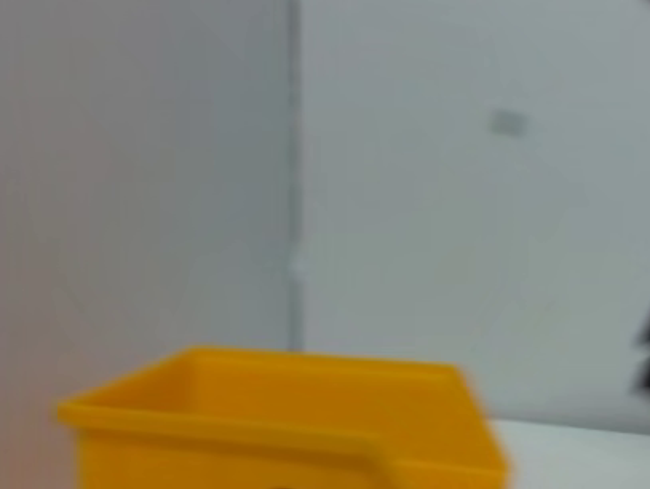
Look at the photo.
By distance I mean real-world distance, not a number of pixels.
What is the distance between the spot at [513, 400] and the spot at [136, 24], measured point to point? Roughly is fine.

0.46 m.

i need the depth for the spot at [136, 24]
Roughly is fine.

0.67 m.

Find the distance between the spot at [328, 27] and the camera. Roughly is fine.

0.89 m.

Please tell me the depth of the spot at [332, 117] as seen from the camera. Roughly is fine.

0.90 m.

